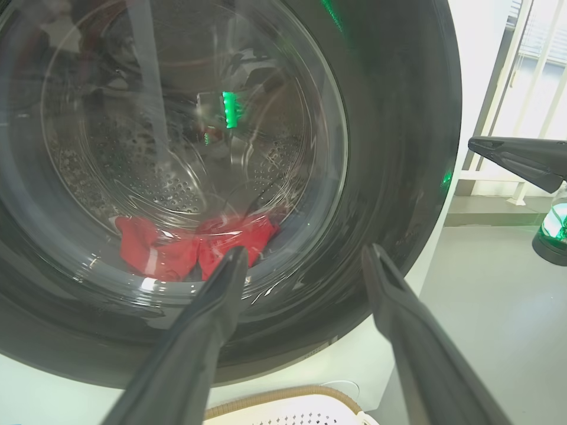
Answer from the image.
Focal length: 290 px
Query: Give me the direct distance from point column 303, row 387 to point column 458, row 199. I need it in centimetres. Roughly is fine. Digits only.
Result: 135
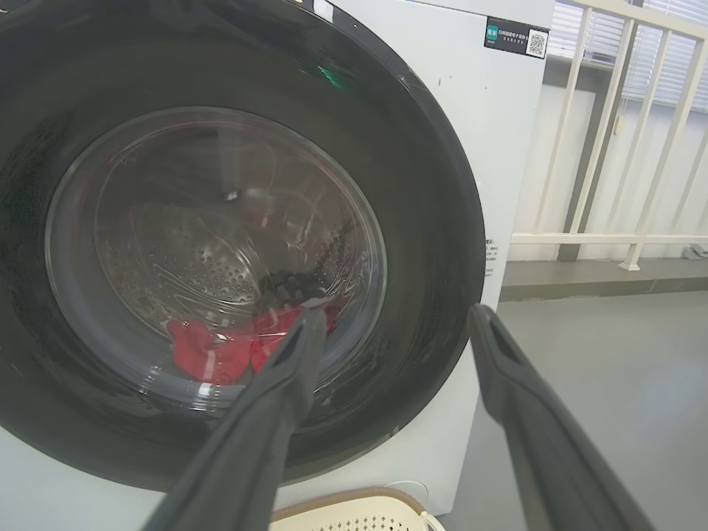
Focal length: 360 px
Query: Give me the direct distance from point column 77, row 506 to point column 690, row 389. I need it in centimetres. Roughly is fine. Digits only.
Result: 137
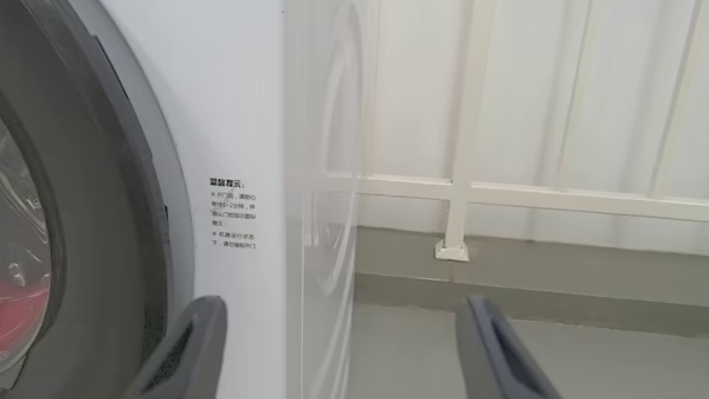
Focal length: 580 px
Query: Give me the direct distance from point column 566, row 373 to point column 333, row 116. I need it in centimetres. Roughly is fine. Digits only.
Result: 70
